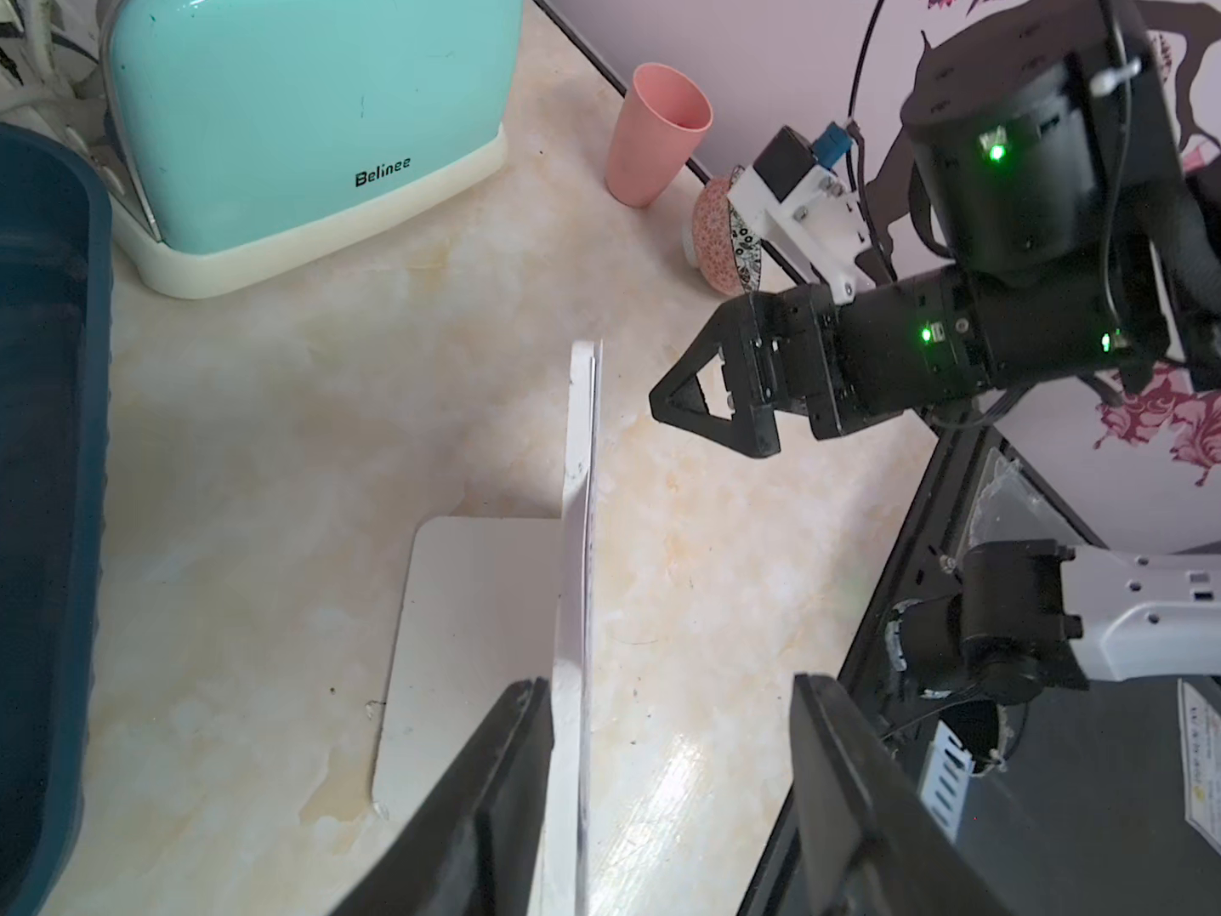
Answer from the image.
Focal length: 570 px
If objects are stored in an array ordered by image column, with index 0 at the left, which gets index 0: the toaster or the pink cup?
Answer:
the toaster
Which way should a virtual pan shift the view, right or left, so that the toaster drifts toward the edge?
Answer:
right
